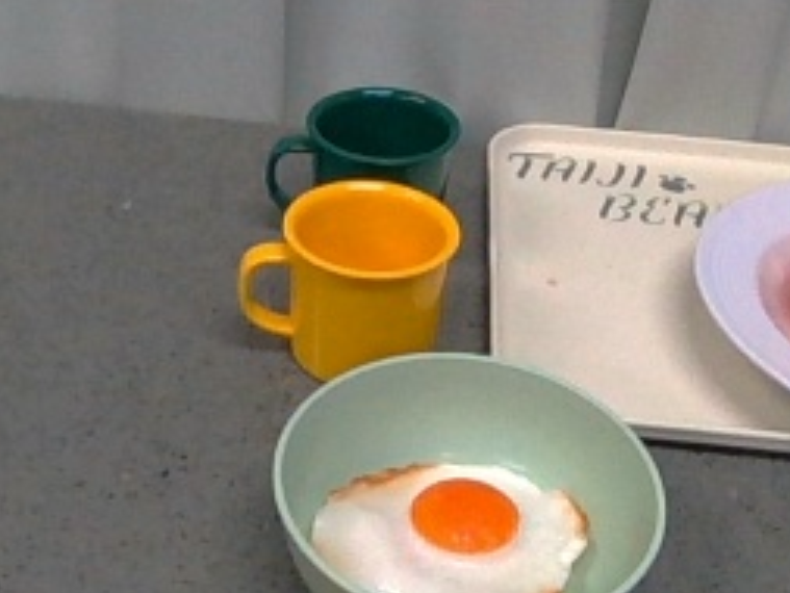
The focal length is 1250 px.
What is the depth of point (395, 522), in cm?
45.0
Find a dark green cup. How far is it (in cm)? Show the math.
Pixel: (360, 132)
Opposite edges: (273, 151), (457, 137)
Size in pixels = sqrt((457 - 273)^2 + (151 - 137)^2) = 185 px
True size: about 9.3 cm
Depth = focal length * true size / size in pixels = 1250 * 9.3 / 185 = 62.8 cm
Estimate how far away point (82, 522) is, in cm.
47.8
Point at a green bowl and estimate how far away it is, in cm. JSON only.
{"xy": [416, 407], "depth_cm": 48.2}
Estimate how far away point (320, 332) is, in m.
0.543
